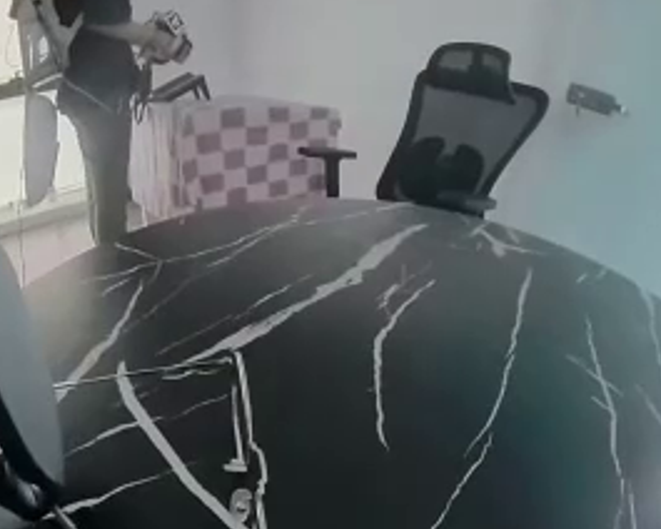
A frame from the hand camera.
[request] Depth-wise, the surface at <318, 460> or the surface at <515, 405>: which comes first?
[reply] The surface at <318, 460> is nearer the lens.
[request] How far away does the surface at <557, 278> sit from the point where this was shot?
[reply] I'd estimate 42.2 cm.
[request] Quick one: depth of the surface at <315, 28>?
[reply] Its depth is about 213.0 cm.
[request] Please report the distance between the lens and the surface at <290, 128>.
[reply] About 139.0 cm from the camera.
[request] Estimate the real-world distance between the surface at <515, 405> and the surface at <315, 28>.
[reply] About 240.9 cm.
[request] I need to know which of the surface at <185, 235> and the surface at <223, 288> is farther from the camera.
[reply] I think the surface at <185, 235>.
